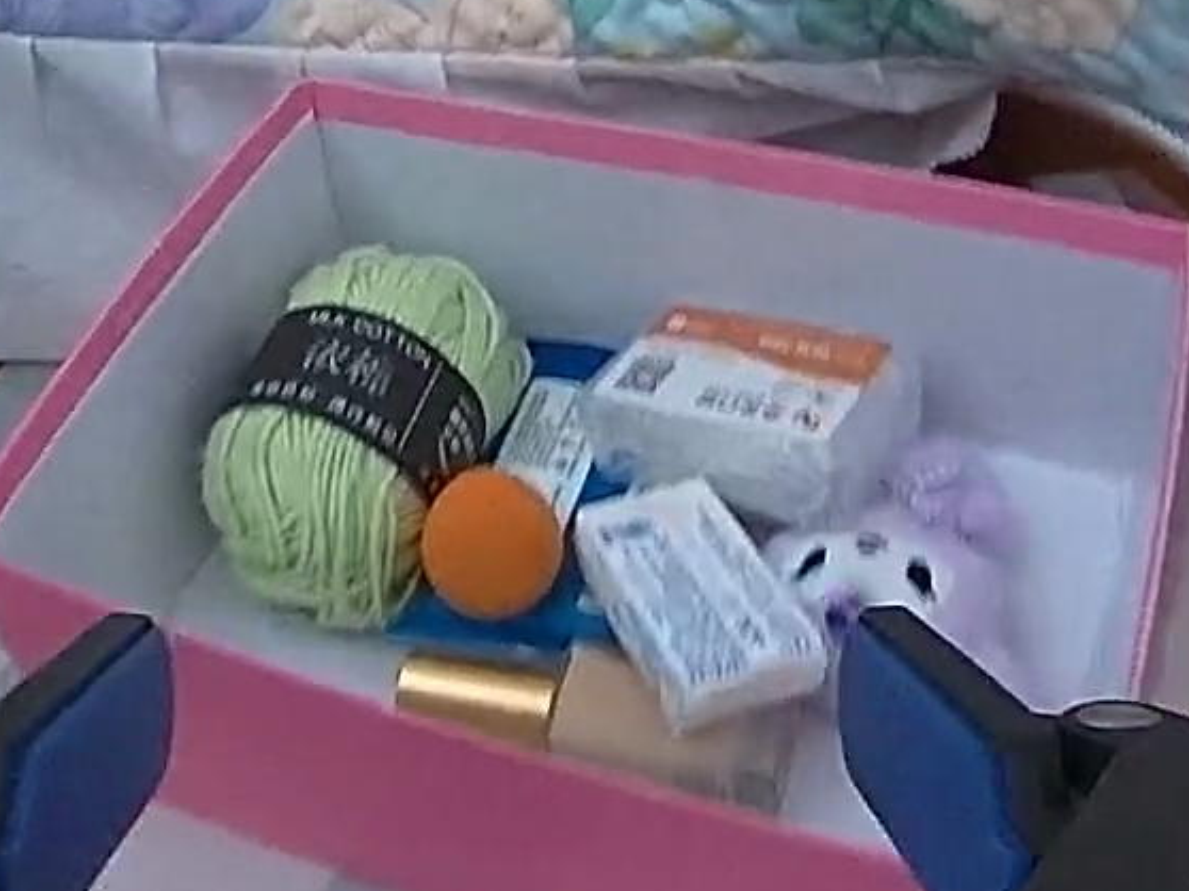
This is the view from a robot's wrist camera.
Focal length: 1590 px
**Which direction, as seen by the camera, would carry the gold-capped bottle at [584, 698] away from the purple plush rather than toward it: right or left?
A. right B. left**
B. left

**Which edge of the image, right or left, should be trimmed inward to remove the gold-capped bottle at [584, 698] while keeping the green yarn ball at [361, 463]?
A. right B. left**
A. right

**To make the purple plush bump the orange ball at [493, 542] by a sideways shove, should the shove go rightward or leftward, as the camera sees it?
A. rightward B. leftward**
B. leftward

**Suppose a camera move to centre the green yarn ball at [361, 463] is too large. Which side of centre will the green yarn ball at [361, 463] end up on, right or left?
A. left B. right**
B. right

